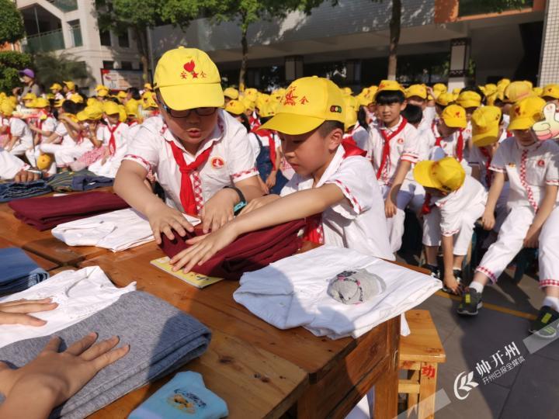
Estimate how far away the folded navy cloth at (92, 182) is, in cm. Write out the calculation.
Edges: (71, 183), (113, 180)
Physical span ≈ 29.4 cm
Apparent span = √((113 - 71)² + (183 - 180)²) = 42 px
Focal length ≈ 410 px
Distance = focal length × physical span / apparent span = 410 × 29.4 / 42 = 287.0 cm
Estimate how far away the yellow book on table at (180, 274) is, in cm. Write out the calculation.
Edges: (152, 260), (212, 284)
Physical span ≈ 21.6 cm
Apparent span = √((212 - 152)² + (284 - 260)²) = 65 px
Distance = focal length × physical span / apparent span = 410 × 21.6 / 65 = 136.2 cm
